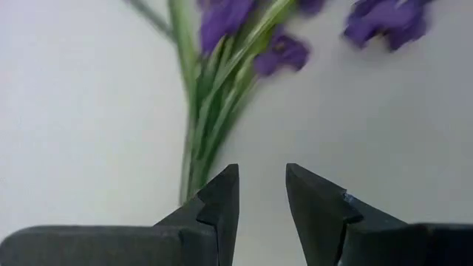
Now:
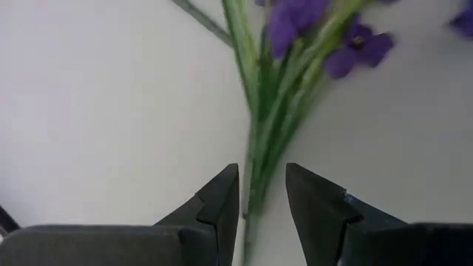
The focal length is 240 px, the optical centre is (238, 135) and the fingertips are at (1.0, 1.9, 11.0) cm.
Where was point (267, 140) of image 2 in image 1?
[204, 132]
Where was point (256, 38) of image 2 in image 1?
[195, 38]
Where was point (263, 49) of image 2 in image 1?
[201, 49]
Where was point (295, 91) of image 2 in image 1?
[229, 88]
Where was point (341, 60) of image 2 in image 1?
[265, 62]
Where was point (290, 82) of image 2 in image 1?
[223, 78]
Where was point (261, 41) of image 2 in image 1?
[199, 40]
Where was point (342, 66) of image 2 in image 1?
[266, 68]
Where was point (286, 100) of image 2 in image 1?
[220, 96]
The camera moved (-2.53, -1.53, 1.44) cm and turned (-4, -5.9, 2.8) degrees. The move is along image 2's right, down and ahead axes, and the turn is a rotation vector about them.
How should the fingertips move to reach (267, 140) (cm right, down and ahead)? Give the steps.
In image 1: (204, 132)
Lens distortion: small
Without the rotation = (204, 132) rotated by (4, 5.9, -2.8) degrees = (228, 116)
Parallax in x = 228 - 267 = -39 px
Pixels from centre = 228 - 238 = -10 px
Depth = (focal length * move right - pixels from centre * move ahead) / parallax = (240 * (-2.53) - (-10) * 1.44) / (-39) = (-607.2 - (-14.4)) / (-39) = -592.8 / (-39) = 15.2 cm
Right of the camera = (x - centre x) * depth / focal length = (267 - 238) * 15.2 / 240 = 1.8 cm
Down from the camera = (y - centre y) * depth / focal length = (140 - 135) * 15.2 / 240 = 0.3 cm
From the fingertips = (right, down, depth) - fingertips = (1.8, 0.3, 15.2) - (1.0, 1.9, 11.0) = (0.8, -1.6, 4.2) cm
Between the fingers? no
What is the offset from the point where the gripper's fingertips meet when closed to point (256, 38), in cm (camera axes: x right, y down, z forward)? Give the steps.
In image 1: (195, 38)
Lens distortion: small
Without the rotation = (195, 38) rotated by (4, 5.9, -2.8) degrees = (214, 21)
Parallax in x = 214 - 256 = -42 px
Pixels from centre = 214 - 238 = -24 px
Depth = (focal length * move right - pixels from centre * move ahead) / parallax = (240 * (-2.53) - (-24) * 1.44) / (-42) = (-607.2 - (-34.56)) / (-42) = -572.64 / (-42) = 13.6 cm
Right of the camera = (x - centre x) * depth / focal length = (256 - 238) * 13.6 / 240 = 1.0 cm
Down from the camera = (y - centre y) * depth / focal length = (38 - 135) * 13.6 / 240 = -5.5 cm
From the fingertips = (right, down, depth) - fingertips = (1.0, -5.5, 13.6) - (1.0, 1.9, 11.0) = (0.0, -7.4, 2.6) cm
Between the fingers? no
